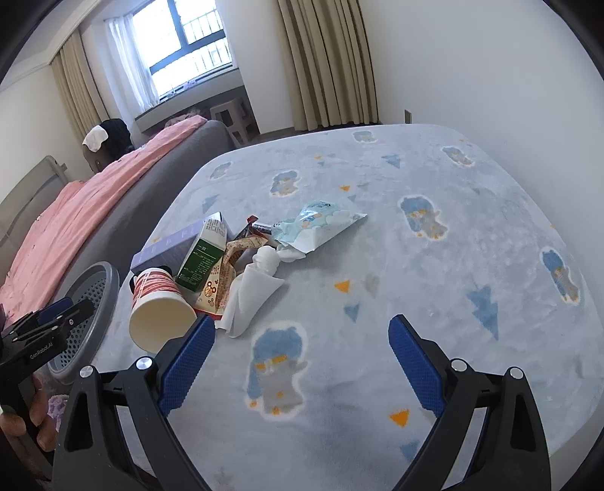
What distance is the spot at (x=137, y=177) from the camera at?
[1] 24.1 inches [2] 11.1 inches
1
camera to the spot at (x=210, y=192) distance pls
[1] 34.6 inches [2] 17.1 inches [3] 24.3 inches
2
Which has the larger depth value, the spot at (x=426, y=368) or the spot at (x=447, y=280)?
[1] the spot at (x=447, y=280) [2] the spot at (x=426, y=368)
1
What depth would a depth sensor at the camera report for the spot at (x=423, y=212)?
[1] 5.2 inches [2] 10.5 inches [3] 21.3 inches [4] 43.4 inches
2
